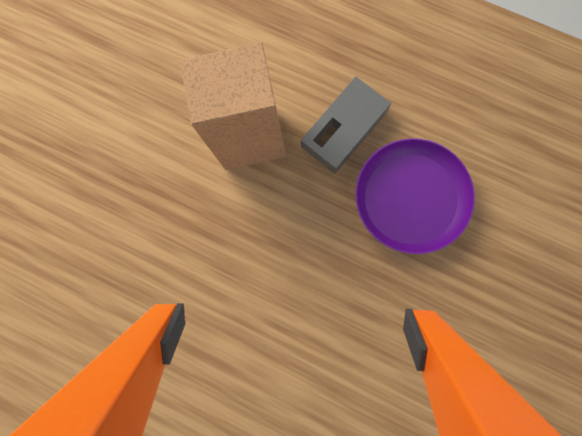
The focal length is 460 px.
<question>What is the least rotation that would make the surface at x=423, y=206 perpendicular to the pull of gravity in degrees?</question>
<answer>0</answer>
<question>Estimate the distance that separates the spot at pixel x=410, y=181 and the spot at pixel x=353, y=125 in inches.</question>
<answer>2.9</answer>
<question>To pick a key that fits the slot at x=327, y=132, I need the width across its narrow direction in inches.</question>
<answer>0.4</answer>
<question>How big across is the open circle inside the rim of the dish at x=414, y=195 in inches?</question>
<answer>4.0</answer>
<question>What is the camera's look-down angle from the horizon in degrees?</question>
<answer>81</answer>
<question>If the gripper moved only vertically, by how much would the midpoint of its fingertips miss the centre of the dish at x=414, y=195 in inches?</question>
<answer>5.2</answer>
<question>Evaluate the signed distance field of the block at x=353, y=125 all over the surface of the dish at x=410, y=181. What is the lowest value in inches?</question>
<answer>0.7</answer>
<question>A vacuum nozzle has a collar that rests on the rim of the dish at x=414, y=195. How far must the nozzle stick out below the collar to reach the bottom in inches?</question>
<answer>0.6</answer>
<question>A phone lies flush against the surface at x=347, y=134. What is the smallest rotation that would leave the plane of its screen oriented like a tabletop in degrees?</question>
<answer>0</answer>
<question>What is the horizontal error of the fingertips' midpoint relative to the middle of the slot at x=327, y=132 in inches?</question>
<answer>5.9</answer>
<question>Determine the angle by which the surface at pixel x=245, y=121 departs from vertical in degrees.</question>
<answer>0</answer>
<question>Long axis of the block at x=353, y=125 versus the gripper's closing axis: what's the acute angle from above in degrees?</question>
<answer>51</answer>
